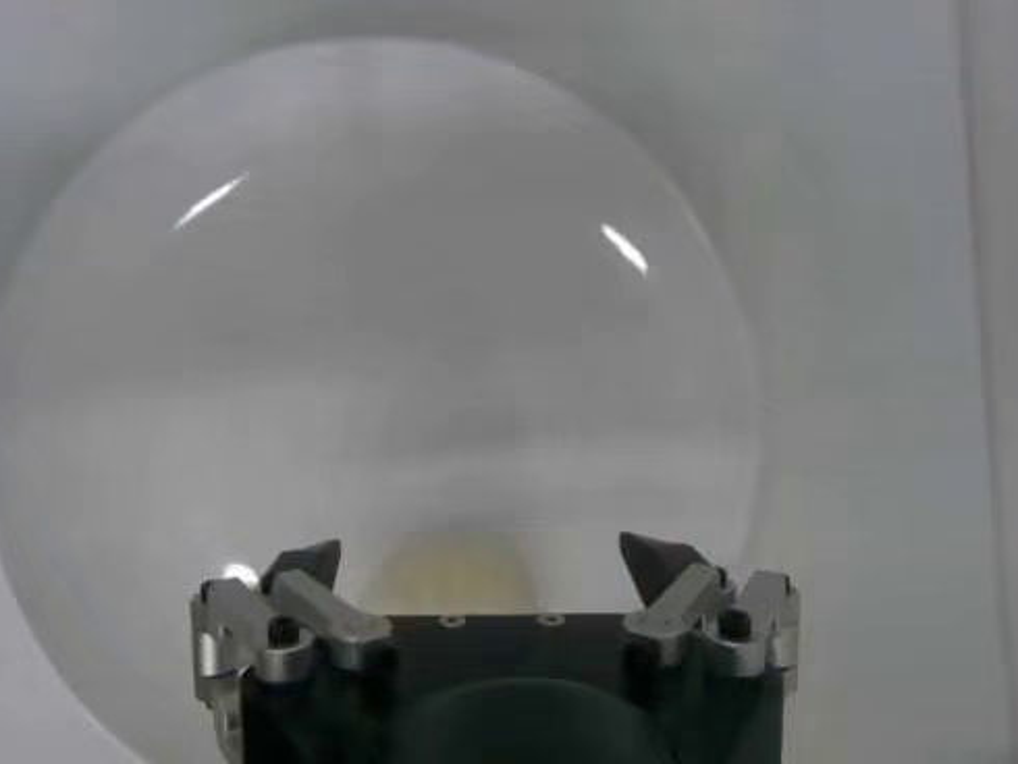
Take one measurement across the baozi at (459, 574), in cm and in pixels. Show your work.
Physical size ~ 6.7 cm
Edges: (379, 574), (528, 574)
Size in pixels = 528 - 379 = 149 px
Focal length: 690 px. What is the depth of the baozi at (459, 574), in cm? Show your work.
Distance from the camera = focal length * physical size / size in pixels = 690 * 6.7 / 149 = 31.0 cm
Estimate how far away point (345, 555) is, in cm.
29.5
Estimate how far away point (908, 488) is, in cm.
34.9
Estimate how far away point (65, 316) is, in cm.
26.2
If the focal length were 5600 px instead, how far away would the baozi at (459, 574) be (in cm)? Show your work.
Distance from the camera = focal length * physical size / size in pixels = 5600 * 6.7 / 149 = 251.8 cm
